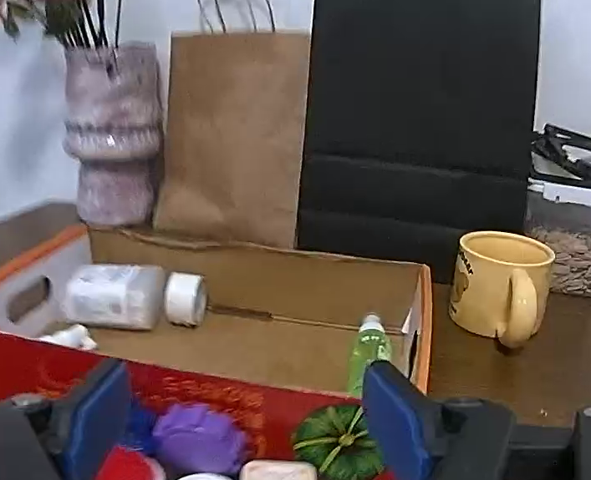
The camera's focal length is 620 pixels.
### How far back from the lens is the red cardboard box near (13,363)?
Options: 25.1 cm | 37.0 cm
37.0 cm

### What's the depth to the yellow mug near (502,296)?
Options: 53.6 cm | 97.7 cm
53.6 cm

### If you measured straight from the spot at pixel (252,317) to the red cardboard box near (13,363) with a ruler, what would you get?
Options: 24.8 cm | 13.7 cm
24.8 cm

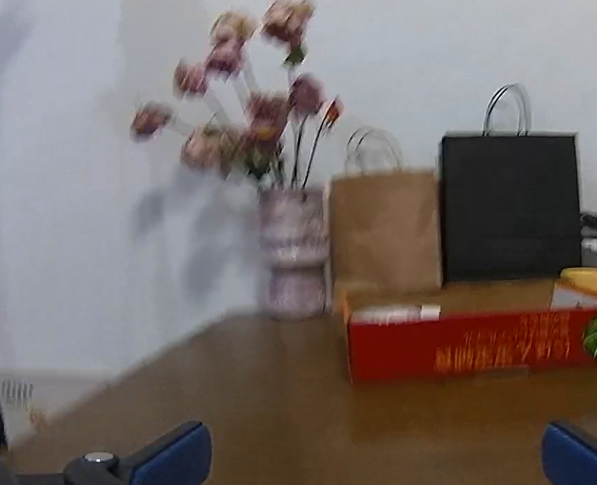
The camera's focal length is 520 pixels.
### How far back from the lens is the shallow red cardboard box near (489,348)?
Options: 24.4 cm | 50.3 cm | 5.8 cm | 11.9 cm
50.3 cm

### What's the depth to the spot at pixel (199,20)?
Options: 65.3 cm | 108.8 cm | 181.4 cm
108.8 cm

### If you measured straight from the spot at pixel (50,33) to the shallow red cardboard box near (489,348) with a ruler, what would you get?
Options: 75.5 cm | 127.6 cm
127.6 cm

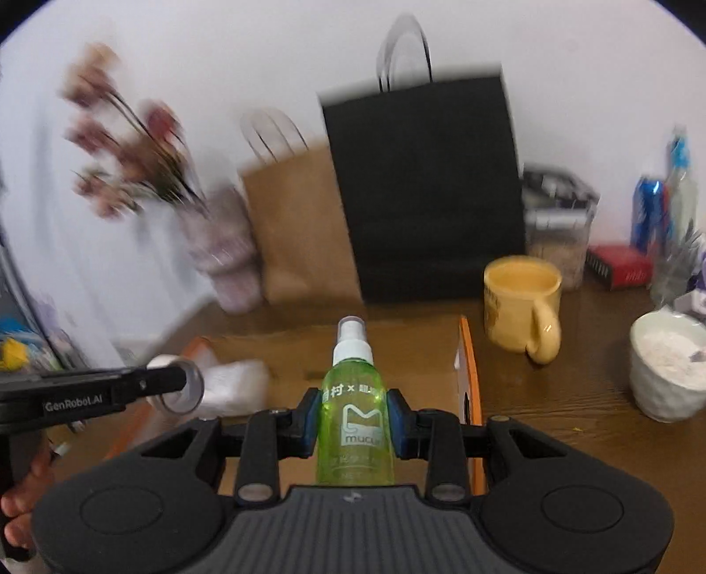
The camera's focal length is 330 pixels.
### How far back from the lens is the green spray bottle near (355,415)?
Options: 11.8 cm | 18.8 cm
11.8 cm

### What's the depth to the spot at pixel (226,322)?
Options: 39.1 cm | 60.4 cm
60.4 cm

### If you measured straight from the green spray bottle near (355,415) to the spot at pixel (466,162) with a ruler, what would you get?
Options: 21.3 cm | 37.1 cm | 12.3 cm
37.1 cm

